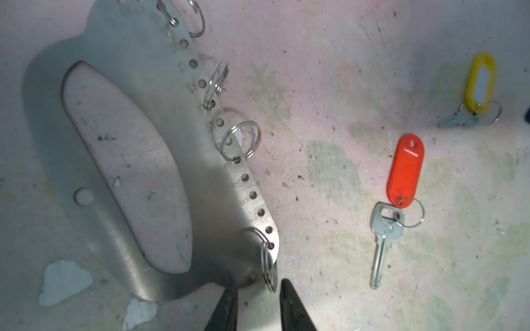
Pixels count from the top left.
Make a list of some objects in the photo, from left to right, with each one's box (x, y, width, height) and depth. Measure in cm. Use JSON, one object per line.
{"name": "metal plate with holes", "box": [22, 0, 257, 301], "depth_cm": 9.2}
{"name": "metal key ring", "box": [203, 60, 26, 50], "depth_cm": 9.8}
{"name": "metal key ring", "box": [242, 227, 36, 66], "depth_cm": 10.4}
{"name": "silver key", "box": [370, 202, 35, 88], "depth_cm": 12.2}
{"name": "red key tag", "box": [387, 134, 38, 75], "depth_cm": 12.5}
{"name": "silver key", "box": [438, 103, 40, 25], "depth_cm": 14.0}

